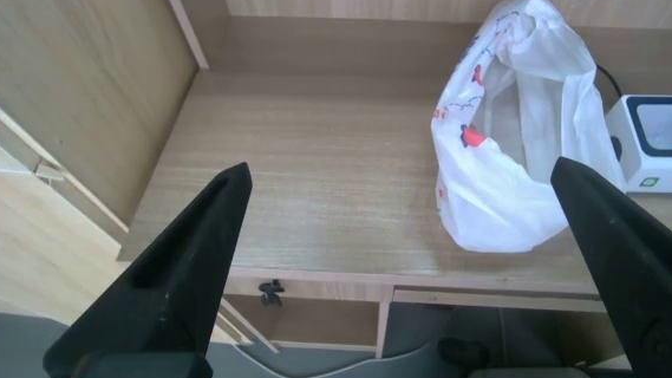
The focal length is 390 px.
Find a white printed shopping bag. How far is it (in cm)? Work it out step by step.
Location: (519, 148)
Endpoints: (486, 20), (544, 241)
Span in the image = sqrt((544 - 486)**2 + (241 - 20)**2) = 228 px
True span ~ 28.1 cm
Depth = focal length * true span / span in the image = 390 * 28.1 / 228 = 48.1 cm
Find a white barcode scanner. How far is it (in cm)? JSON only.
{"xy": [670, 142], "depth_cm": 46.9}
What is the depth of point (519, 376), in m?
1.015
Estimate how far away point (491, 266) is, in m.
0.442
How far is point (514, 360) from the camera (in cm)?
104.5
